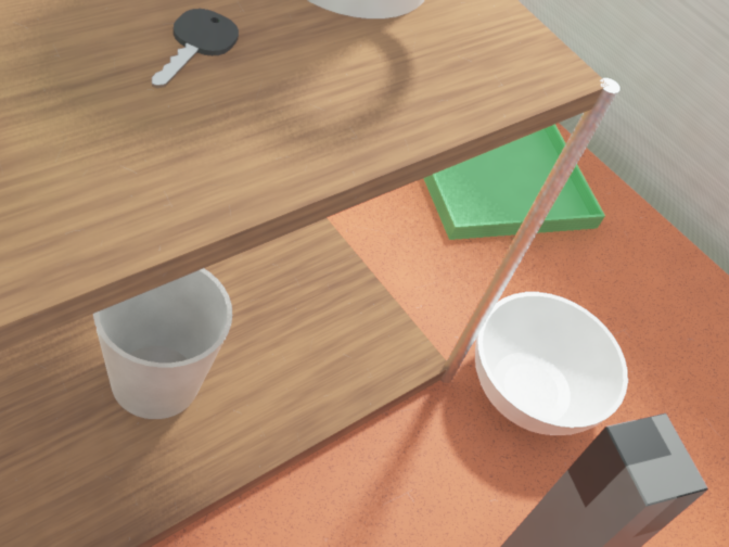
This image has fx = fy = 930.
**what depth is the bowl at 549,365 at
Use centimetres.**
71.8 cm

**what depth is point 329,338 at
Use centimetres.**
67.4 cm

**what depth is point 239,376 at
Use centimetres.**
63.7 cm

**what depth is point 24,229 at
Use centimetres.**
33.7 cm

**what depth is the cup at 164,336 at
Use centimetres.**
62.6 cm

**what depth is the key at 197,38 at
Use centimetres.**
41.8 cm

